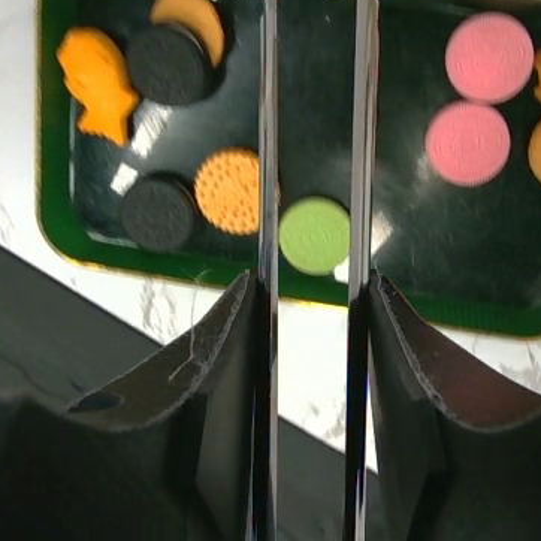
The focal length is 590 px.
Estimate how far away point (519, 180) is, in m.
0.324
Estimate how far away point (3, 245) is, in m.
0.370
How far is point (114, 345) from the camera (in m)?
0.381
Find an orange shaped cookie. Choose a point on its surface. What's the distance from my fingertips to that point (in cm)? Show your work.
Where the fingertips would meet: at (312, 289), depth ≈ 14.9 cm
Orange shaped cookie: at (88, 56), depth ≈ 30.9 cm
Ahead = object depth - fingertip depth = 30.9 - 14.9 = 16.0 cm
Right of the fingertips ≈ -12.1 cm
Down from the fingertips ≈ -10.1 cm
Total distance = √(ahead² + right² + down²) = √(16.0² + (-12.1)² + (-10.1)²) = 22.5 cm
